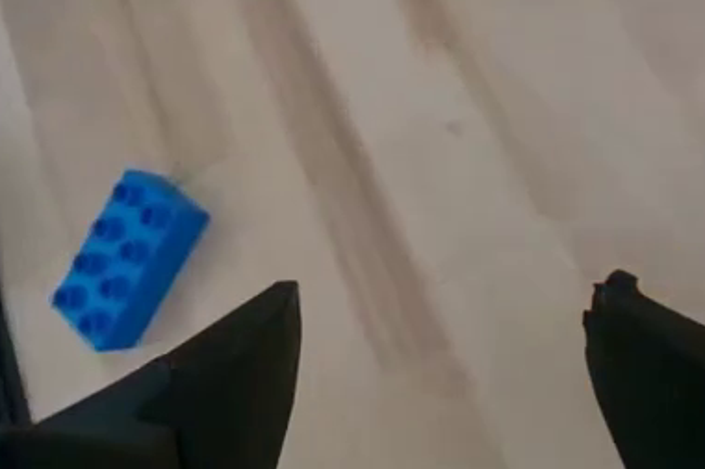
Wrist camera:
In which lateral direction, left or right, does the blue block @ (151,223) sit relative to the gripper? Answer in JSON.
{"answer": "left"}
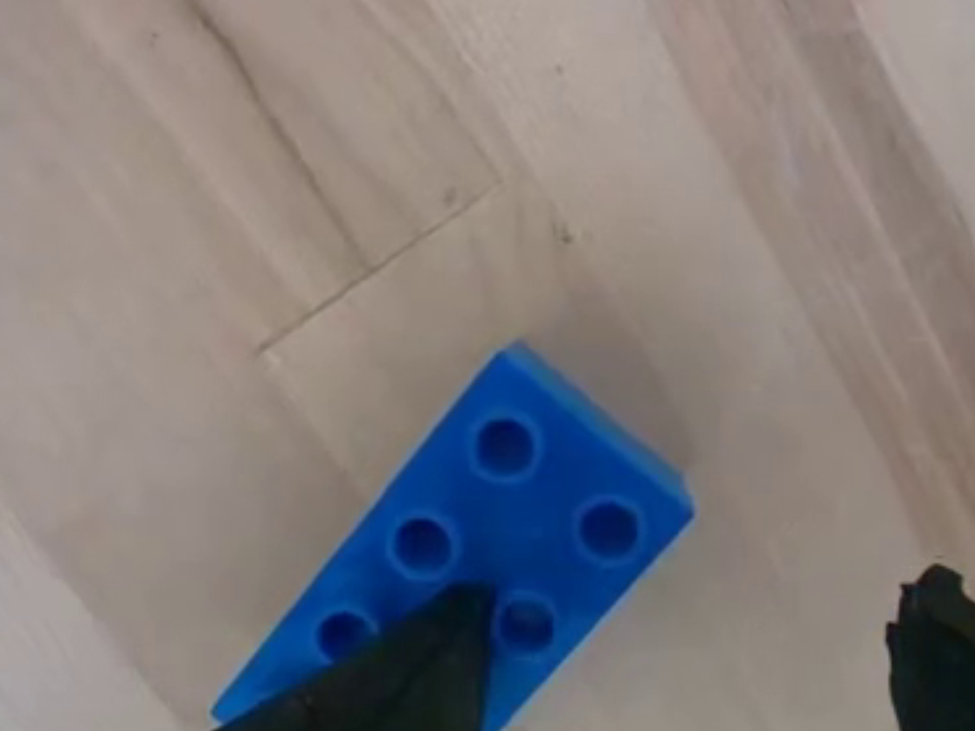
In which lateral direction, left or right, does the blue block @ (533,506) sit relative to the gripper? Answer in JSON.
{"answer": "left"}
